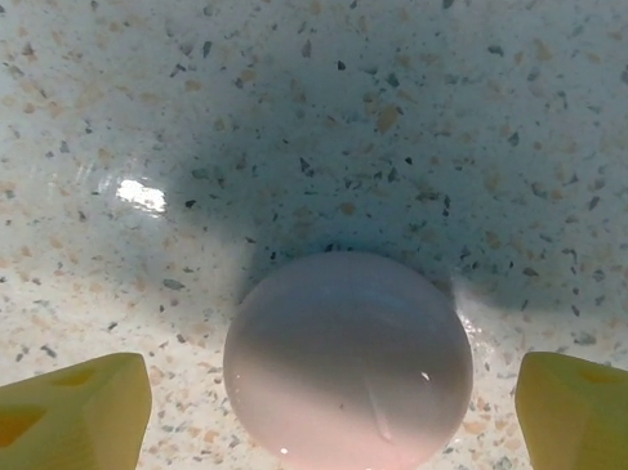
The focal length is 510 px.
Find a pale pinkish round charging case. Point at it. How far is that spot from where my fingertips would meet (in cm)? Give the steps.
Where the fingertips would meet: at (331, 379), depth ≈ 9.3 cm
Pale pinkish round charging case: at (350, 353), depth ≈ 9.3 cm
Forward = object depth − fingertip depth = 9.3 − 9.3 = 0.0 cm
Right of the fingertips ≈ 0.3 cm
Down from the fingertips ≈ -0.5 cm
Total distance = √(forward² + right² + down²) = √(0.0² + 0.3² + (-0.5)²) = 0.6 cm
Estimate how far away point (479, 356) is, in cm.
11.1
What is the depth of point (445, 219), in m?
0.101
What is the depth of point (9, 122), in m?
0.103
